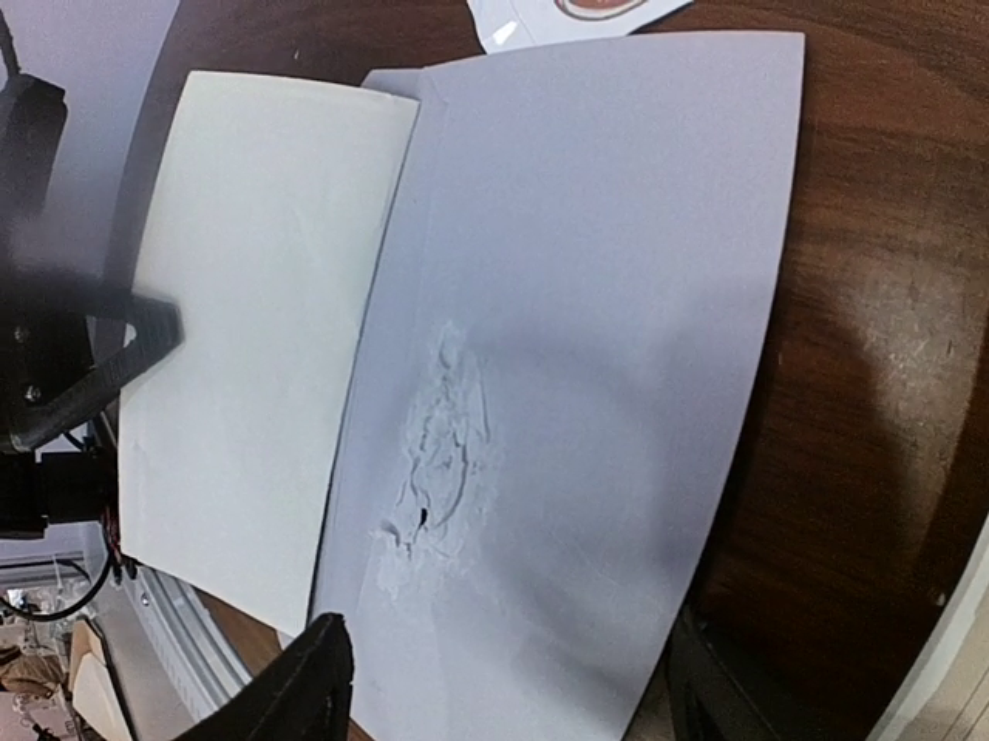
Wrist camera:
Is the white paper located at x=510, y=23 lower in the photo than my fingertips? No.
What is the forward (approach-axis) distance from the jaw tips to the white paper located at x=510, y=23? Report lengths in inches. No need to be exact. That'd be 3 in.
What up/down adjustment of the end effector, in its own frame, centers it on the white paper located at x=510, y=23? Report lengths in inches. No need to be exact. It's 5 in up.
